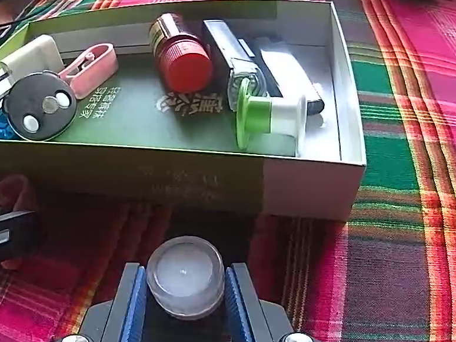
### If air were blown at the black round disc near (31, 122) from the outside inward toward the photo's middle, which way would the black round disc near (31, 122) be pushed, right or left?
Right

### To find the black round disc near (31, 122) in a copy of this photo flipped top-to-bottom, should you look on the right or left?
Left

